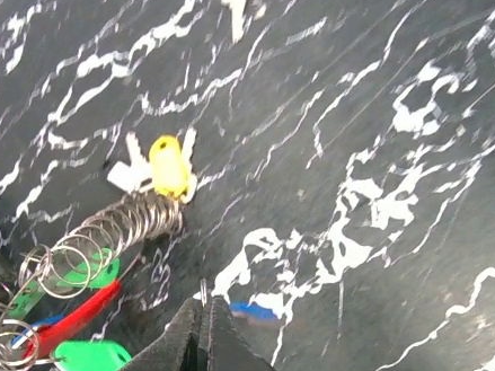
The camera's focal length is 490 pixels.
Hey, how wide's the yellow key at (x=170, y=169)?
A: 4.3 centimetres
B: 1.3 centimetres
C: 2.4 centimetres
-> C: 2.4 centimetres
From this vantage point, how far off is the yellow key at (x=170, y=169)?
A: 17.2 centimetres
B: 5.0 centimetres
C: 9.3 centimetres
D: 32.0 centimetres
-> D: 32.0 centimetres
